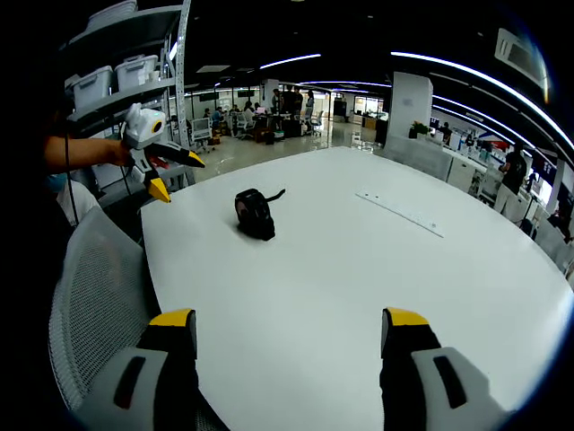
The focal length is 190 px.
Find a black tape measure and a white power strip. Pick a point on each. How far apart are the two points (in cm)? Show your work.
Black tape measure: at (252, 208), depth ≈ 35.7 cm
White power strip: at (393, 206), depth ≈ 49.9 cm
Difference across the image ≈ 37.6 cm
Depth difference = 49.9 - 35.7 = 14.2 cm
Straight-line distance = √(difference across the image² + depth difference²) = √(37.6² + 14.2²) = 40.2 cm
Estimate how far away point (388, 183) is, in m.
0.650
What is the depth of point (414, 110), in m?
3.611
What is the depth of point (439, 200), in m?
0.559
